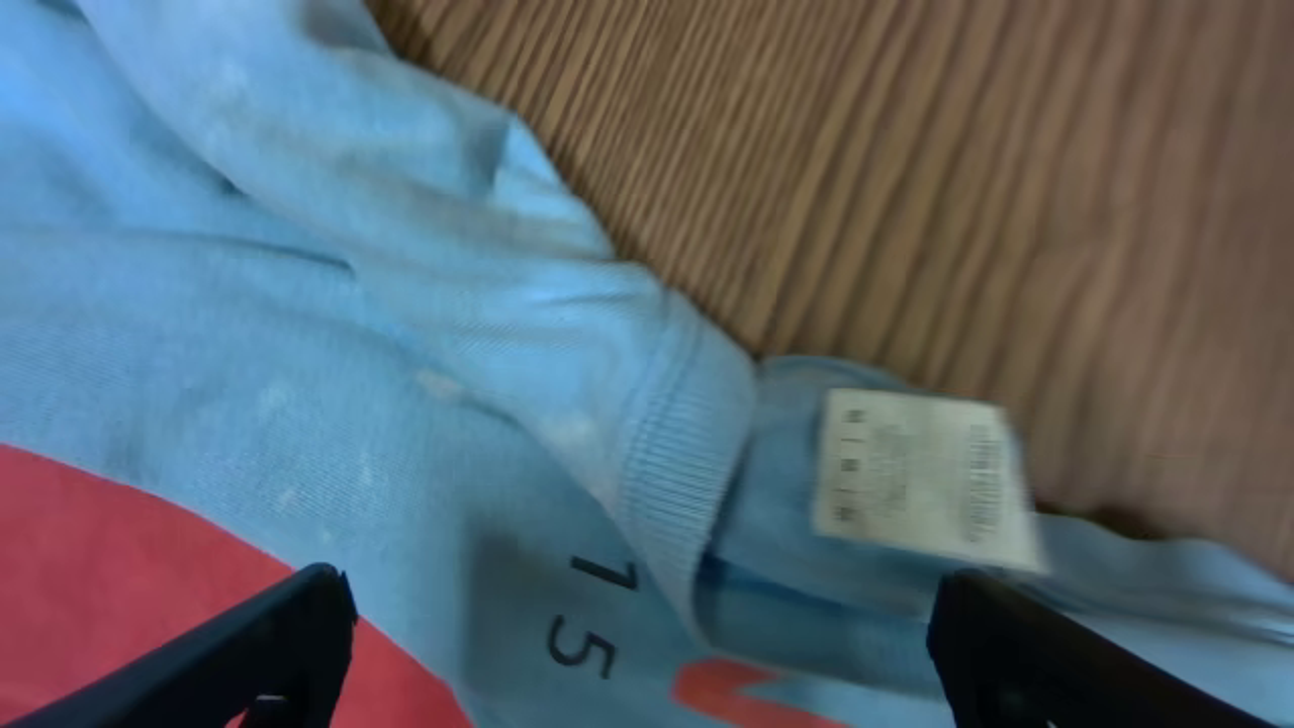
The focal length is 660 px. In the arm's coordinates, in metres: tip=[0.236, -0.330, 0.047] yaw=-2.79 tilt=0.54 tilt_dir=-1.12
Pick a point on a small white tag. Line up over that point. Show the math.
Small white tag: pixel (918, 468)
Spot straight below the gripper: (649, 565)
Error right in the image ~ 0.046 m
Error up in the image ~ 0.019 m
Image right, in the arm's axes = (cos(yaw), sin(yaw)) = (cos(-2.79), sin(-2.79)) = (-0.939, -0.344)
Image up, in the arm's axes = (-sin(yaw), cos(yaw)) = (0.344, -0.939)
Move = error right * image right + error up * image up = 0.046 * (-0.939, -0.344) + 0.019 * (0.344, -0.939) = (-0.037, -0.034) m
Target = tip + move = (0.236, -0.330) + (-0.037, -0.034) = (0.199, -0.364) m
Length of the move = sqrt((-0.037)**2 + (-0.034)**2) = 0.050 m
Lined up before the move (within 0.02 m)? 0.050 >= 0.02, so no
